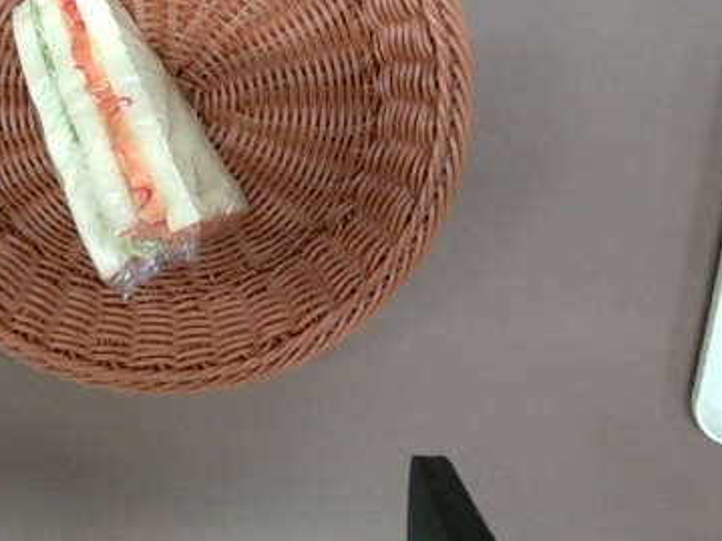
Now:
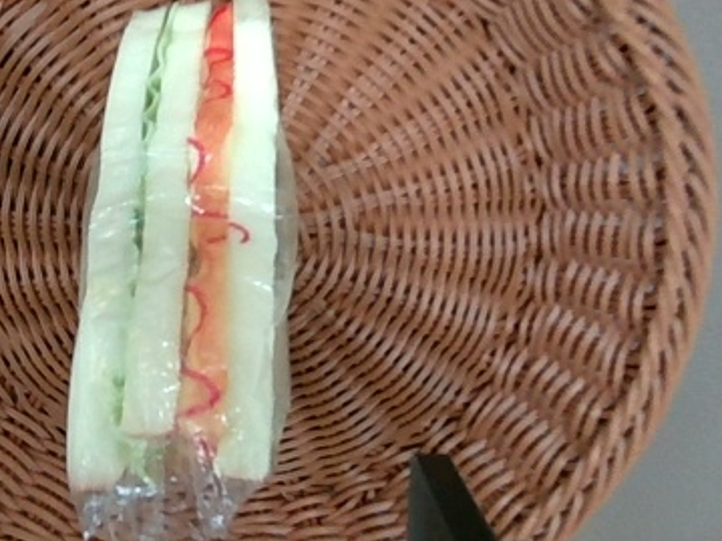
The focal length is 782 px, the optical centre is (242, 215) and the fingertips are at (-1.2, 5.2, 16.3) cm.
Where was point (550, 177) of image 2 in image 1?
[367, 10]
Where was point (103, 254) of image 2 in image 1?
[60, 156]
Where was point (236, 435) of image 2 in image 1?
[170, 205]
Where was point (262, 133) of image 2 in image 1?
[112, 38]
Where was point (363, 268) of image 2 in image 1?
[255, 108]
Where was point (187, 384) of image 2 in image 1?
[134, 196]
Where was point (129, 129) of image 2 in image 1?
[42, 81]
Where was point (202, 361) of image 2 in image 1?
[135, 179]
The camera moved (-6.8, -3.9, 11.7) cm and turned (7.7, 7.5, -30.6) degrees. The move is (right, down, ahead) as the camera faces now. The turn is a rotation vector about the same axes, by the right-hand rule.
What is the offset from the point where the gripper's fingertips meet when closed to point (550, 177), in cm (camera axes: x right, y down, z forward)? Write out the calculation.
In image 1: (367, 10)
Lens distortion: small
With the camera's turn undone = (367, 10) rotated by (-7.7, -7.5, 30.6) degrees = (323, 179)
Parallax in x = 323 - 550 = -227 px
Pixels from centre = 323 - 242 = 81 px
Depth = (focal length * move right - pixels from centre * move ahead) / parallax = (782 * (-6.8) - 81 * 11.7) / (-227) = (-5317.6 - 947.7) / (-227) = -6265.3 / (-227) = 27.6 cm
Right of the camera = (x - centre x) * depth / focal length = (550 - 242) * 27.6 / 782 = 10.9 cm
Down from the camera = (y - centre y) * depth / focal length = (177 - 215) * 27.6 / 782 = -1.3 cm
Offset = (right, down, depth) - fingertips = (10.9, -1.3, 27.6) - (-1.2, 5.2, 16.3) = (12.1, -6.5, 11.3) cm
If I closed now, would that point be between the fingertips? no
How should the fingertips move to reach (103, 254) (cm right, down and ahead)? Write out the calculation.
In image 1: (60, 156)
Lens distortion: small
With the camera's turn undone = (60, 156) rotated by (-7.7, -7.5, 30.6) degrees = (-15, 142)
Parallax in x = -15 - 103 = -118 px
Pixels from centre = -15 - 242 = -257 px
Depth = (focal length * move right - pixels from centre * move ahead) / parallax = (782 * (-6.8) - (-257) * 11.7) / (-118) = (-5317.6 - (-3006.9)) / (-118) = -2310.7 / (-118) = 19.6 cm
Right of the camera = (x - centre x) * depth / focal length = (103 - 242) * 19.6 / 782 = -3.5 cm
Down from the camera = (y - centre y) * depth / focal length = (254 - 215) * 19.6 / 782 = 1.0 cm
Offset = (right, down, depth) - fingertips = (-3.5, 1.0, 19.6) - (-1.2, 5.2, 16.3) = (-2.3, -4.2, 3.3) cm
If I closed now, would that point be between the fingertips? no
